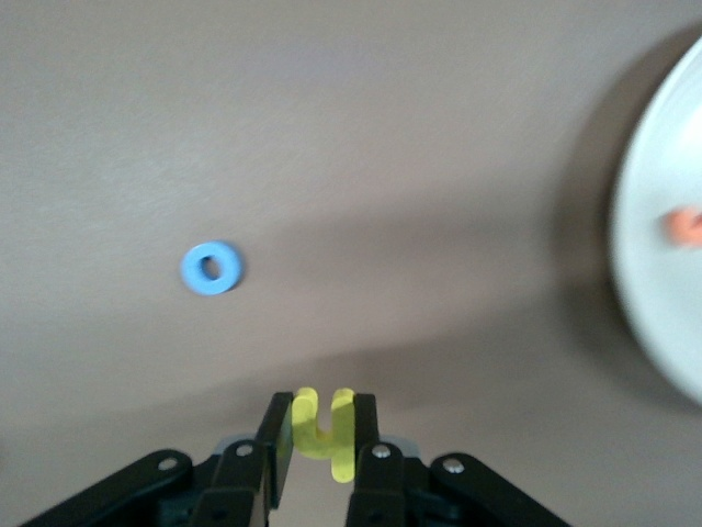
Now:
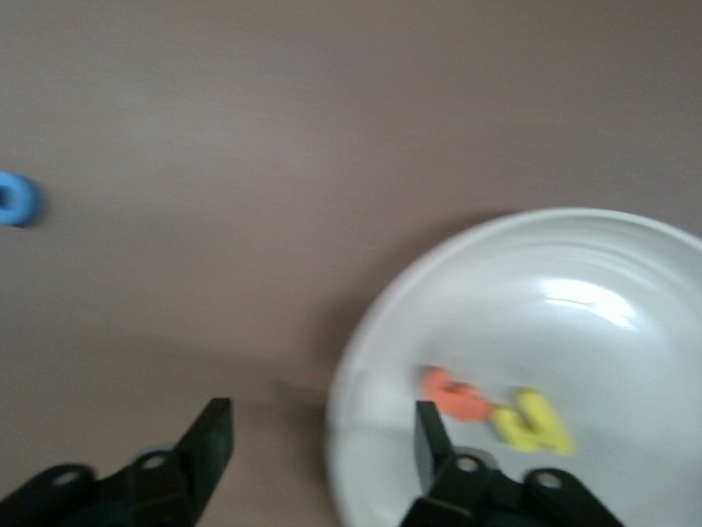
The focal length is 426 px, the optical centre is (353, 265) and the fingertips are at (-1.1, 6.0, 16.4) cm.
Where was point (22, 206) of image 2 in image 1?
[231, 267]
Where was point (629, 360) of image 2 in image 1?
out of view
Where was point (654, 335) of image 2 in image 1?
out of view
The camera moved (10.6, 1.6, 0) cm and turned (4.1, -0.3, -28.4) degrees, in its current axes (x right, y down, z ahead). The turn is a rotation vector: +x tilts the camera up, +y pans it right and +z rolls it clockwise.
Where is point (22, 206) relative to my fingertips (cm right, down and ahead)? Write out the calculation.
Match in image 1: (231, 267)
Lens distortion: small
Corrected for the turn = (231, 267) rotated by (-4.1, 0.3, 28.4) degrees = (240, 239)
Parallax in x = 240 - 22 = 218 px
Pixels from centre = 240 - 353 = -113 px
Depth = (focal length * move right - pixels from centre * move ahead) / parallax = (426 * 10.6 - (-113) * 0) / 218 = (4515.6 - 0) / 218 = 4515.6 / 218 = 20.7 cm
Right of the camera ≈ -16.3 cm
Down from the camera ≈ -2.9 cm
Offset = (right, down, depth) - fingertips = (-16.3, -2.9, 20.7) - (-1.1, 6.0, 16.4) = (-15.2, -8.9, 4.3) cm
Between the fingers? no
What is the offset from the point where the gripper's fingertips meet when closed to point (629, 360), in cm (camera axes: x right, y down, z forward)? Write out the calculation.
Match in image 1: out of view, so can't triangulate
Estimated depth ≈ 19.3 cm
Right of the camera = (x - centre x) * depth / focal length = (629 - 353) * 19.3 / 426 = 12.5 cm
Down from the camera = (y - centre y) * depth / focal length = (360 - 265) * 19.3 / 426 = 4.3 cm
Offset = (right, down, depth) - fingertips = (12.5, 4.3, 19.3) - (-1.1, 6.0, 16.4) = (13.6, -1.7, 2.9) cm
Between the fingers? no
